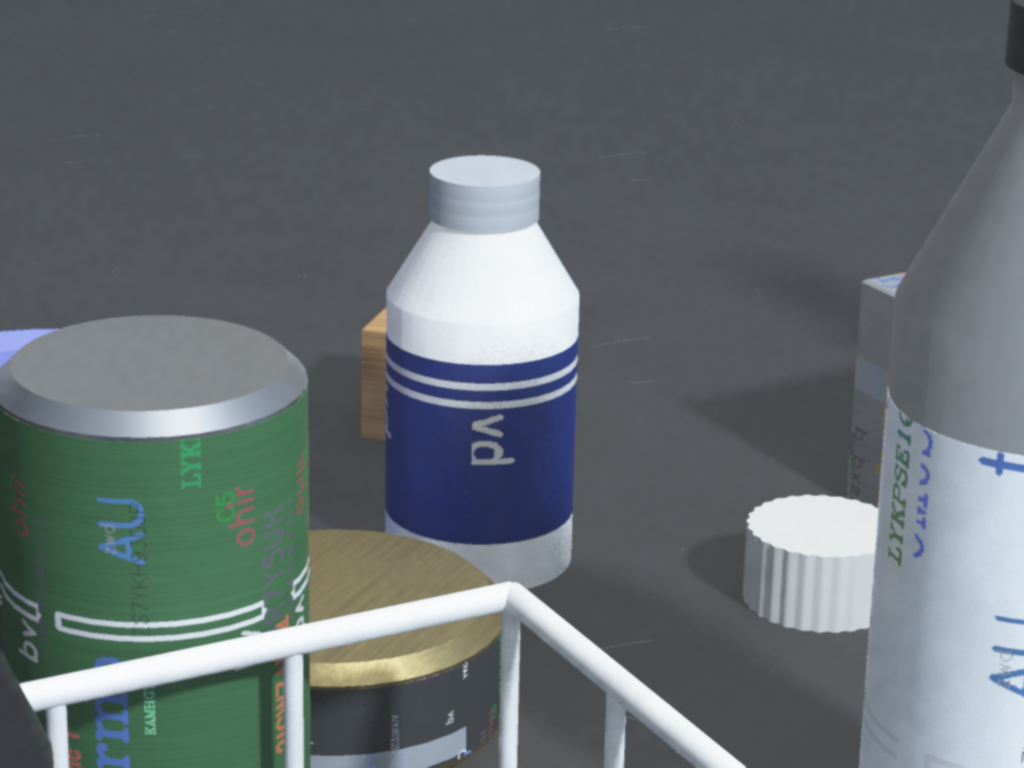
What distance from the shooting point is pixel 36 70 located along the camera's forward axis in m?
1.28

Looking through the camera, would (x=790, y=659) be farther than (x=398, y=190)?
No

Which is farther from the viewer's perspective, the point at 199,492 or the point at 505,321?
the point at 505,321

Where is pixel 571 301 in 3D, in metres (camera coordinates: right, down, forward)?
(0.016, -0.023, 0.729)

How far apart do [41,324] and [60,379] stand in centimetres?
39.9

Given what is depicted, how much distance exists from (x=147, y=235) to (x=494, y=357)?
0.35m

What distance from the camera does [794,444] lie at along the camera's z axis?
85.0 cm

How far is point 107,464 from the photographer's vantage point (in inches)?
21.01

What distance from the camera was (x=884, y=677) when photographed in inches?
21.98

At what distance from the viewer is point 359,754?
0.63 metres

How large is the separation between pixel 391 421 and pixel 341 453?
0.10 m

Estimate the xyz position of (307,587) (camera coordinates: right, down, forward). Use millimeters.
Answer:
(-44, 44, 577)

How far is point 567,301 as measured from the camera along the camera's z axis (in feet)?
2.39

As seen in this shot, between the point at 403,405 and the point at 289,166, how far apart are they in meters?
0.42

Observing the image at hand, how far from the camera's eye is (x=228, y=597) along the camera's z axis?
55.0 cm

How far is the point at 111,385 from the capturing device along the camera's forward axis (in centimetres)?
54.7

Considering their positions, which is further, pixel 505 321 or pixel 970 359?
pixel 505 321

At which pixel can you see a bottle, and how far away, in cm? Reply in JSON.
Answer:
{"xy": [483, 378], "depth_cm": 71.9}
